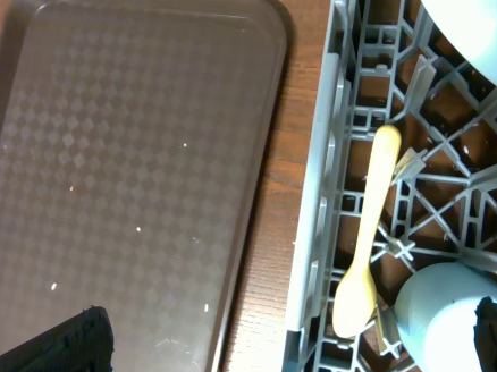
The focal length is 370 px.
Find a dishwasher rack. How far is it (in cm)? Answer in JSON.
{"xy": [376, 51], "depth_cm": 29.0}
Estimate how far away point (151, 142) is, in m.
0.34
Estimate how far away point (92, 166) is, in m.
0.35
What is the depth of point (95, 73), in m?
0.36
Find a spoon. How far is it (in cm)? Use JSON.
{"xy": [353, 307], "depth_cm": 26.6}
